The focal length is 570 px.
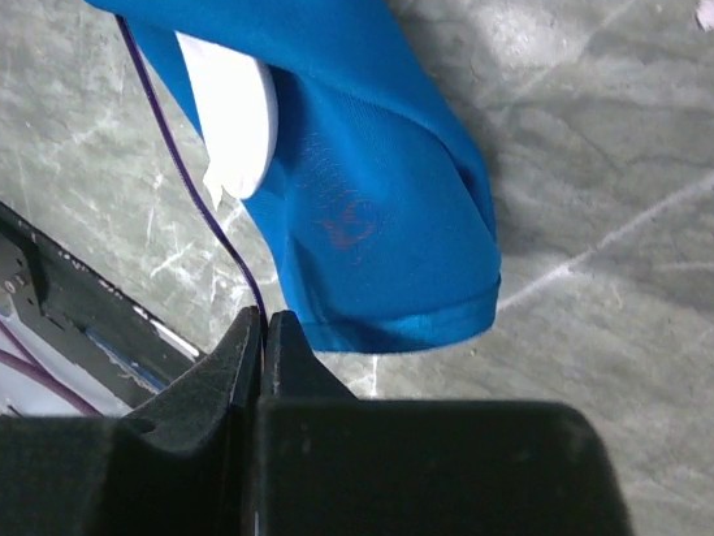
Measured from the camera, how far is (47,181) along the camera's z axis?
0.942 feet

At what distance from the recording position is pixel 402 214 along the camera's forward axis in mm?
135

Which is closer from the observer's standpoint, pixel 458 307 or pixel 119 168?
pixel 458 307

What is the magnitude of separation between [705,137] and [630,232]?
0.03 m

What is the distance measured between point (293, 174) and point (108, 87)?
0.12 m

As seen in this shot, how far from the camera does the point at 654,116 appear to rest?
0.13m

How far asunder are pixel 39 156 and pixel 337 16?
0.725ft

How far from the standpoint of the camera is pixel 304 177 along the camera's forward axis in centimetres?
14.9

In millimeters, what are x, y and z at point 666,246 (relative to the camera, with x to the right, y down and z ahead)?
(73, -5, 142)

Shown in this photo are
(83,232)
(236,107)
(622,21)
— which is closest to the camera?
(622,21)

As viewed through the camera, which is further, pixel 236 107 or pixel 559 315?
pixel 559 315

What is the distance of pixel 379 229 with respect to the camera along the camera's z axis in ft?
0.46

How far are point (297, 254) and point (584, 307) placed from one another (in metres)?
0.08

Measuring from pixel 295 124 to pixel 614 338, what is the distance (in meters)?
0.10

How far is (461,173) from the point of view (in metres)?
0.14

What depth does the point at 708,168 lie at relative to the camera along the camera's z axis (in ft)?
0.42

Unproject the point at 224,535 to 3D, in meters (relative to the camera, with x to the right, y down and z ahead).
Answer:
(-0.014, 0.029, 0.060)

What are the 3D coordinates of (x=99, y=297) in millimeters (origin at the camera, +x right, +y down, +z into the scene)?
(-157, 18, 329)

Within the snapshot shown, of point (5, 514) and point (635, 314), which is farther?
point (635, 314)

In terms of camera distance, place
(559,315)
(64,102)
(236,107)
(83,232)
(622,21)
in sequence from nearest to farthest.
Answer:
(622,21) → (236,107) → (559,315) → (64,102) → (83,232)

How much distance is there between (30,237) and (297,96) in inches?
10.63

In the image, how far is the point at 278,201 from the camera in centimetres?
16.6

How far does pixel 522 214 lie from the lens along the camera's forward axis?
15.6cm
